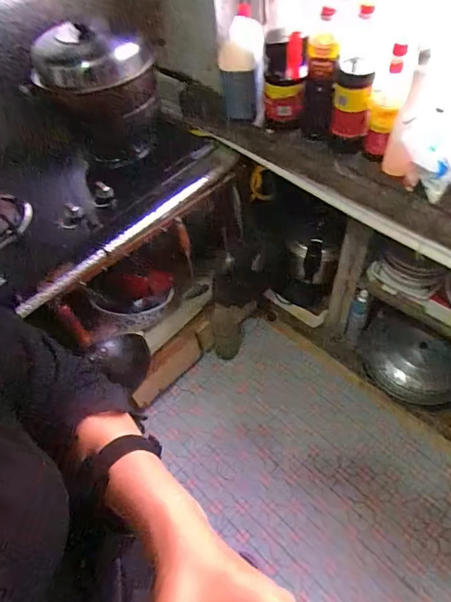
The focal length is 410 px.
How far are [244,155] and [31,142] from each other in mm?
551

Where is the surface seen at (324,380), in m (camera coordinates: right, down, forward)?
(0.374, 0.300, 1.536)

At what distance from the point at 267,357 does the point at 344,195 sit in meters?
0.80

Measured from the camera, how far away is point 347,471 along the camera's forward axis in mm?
1385

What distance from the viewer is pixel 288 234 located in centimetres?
137.9

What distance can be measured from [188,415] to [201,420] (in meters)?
0.05

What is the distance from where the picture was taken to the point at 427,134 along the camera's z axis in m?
0.79

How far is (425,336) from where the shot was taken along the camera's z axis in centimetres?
127.9

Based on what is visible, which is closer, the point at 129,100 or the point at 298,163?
the point at 129,100

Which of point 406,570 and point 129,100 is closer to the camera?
point 129,100

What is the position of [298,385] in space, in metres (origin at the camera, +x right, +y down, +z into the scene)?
(0.279, 0.325, 1.558)

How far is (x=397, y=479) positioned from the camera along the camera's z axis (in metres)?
1.33

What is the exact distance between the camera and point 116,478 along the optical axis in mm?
334

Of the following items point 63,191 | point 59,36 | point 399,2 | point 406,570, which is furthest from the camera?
point 406,570

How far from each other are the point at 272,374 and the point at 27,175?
1.06 meters

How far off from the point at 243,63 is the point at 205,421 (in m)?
1.16

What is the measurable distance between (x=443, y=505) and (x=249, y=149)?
4.025ft

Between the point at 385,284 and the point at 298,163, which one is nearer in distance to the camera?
the point at 298,163

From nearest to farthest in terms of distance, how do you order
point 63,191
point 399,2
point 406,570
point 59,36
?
point 399,2 → point 59,36 → point 63,191 → point 406,570

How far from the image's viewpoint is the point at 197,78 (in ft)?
3.83

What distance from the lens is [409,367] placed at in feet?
4.24

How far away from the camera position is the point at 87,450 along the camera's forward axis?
0.36 meters

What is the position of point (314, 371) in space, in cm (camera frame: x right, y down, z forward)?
(34.0, 27.0, 155.5)
